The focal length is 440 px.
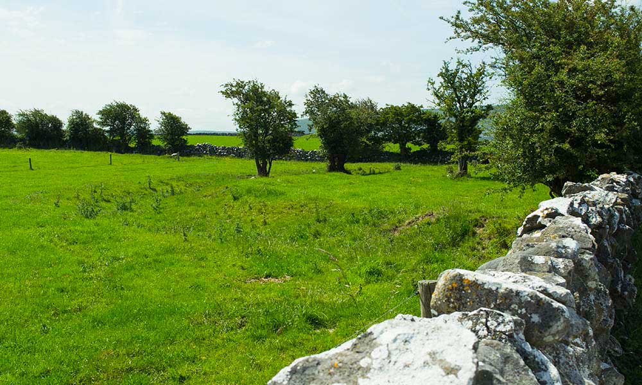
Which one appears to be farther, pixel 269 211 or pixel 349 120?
pixel 349 120

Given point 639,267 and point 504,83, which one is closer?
point 639,267

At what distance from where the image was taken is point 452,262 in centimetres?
1326

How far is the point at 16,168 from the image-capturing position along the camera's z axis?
1841 inches

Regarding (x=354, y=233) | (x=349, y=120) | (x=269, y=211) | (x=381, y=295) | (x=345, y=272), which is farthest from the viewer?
(x=349, y=120)

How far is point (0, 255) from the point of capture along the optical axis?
14180mm

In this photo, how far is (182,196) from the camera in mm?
27828

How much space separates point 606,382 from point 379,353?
3.78 metres

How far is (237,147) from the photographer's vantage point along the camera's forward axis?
246 feet

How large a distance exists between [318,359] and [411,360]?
58cm

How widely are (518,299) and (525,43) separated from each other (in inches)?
553

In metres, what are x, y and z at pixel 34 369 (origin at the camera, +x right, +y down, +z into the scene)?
(-4.99, 3.09, 7.73)

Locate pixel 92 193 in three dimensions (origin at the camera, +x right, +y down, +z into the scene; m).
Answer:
(-14.23, 0.06, 27.53)

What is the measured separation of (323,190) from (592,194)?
1935 centimetres

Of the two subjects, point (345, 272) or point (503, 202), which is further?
point (503, 202)

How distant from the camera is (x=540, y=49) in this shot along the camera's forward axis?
46.2ft

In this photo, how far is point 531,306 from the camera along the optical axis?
3.42 m

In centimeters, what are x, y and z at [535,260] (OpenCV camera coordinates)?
(217, 69, 449)

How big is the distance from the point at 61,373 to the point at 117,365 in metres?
0.87

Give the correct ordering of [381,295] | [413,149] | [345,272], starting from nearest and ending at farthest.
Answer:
[381,295] → [345,272] → [413,149]

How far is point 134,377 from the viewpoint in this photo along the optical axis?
7.53m

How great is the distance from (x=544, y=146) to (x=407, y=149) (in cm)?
5135

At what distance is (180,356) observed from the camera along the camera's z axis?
826 centimetres
